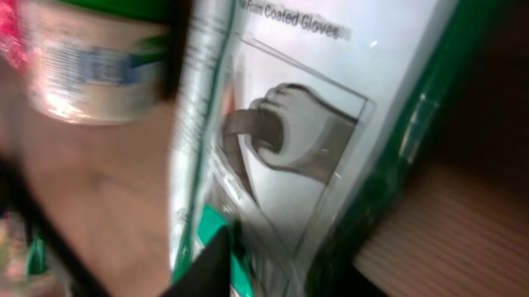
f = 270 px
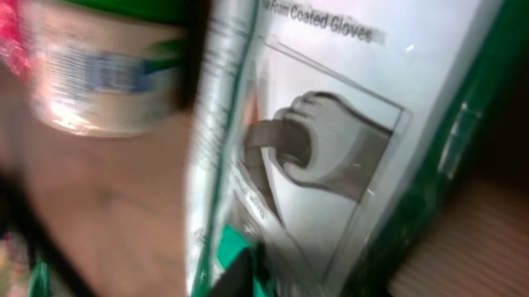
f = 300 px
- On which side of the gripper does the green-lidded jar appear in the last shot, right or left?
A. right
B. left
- B. left
